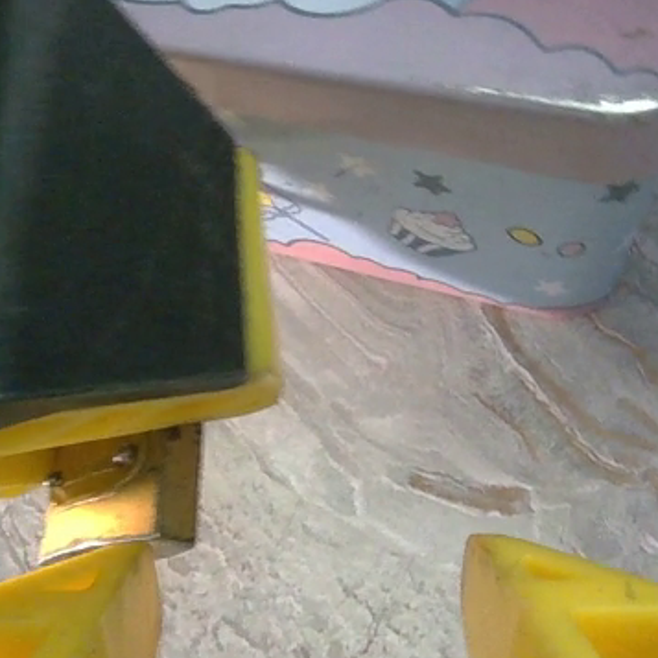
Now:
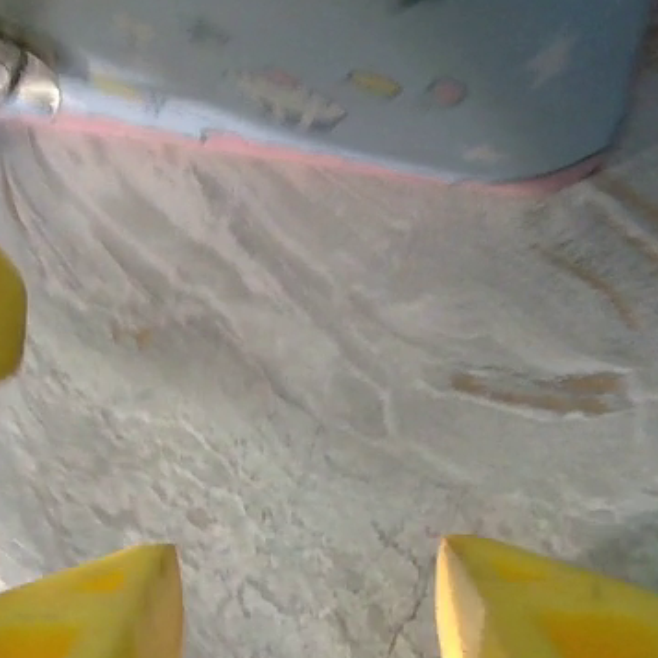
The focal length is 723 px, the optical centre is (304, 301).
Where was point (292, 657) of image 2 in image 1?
out of view
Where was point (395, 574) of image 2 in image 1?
[353, 618]
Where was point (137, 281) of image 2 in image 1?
hidden
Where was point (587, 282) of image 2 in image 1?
[508, 425]
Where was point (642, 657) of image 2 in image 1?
on the gripper
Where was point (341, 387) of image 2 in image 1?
[321, 473]
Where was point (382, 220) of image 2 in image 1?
[364, 353]
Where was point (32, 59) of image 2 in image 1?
moved
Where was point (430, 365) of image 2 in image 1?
[393, 466]
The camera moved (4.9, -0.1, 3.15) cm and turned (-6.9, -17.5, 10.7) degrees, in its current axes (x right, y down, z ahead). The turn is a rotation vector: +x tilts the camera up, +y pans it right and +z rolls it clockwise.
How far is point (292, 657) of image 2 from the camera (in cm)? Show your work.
In image 1: out of view, so can't triangulate
Depth by eye ≈ 11.0 cm
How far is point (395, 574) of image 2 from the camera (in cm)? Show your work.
In image 1: (353, 618)
Lens distortion: small
Corrected for the turn = (353, 618) rotated by (6.9, 17.5, -10.7) degrees = (633, 504)
Disparity in x = 633 - 395 = 238 px
Pixels from centre = 633 - 304 = 329 px
Depth = (focal length * move right - pixels from centre * move ahead) / disparity = (723 * 4.9 - 329 * 3.15) / 238 = (3542.7 - 1036.35) / 238 = 2506.35 / 238 = 10.5 cm
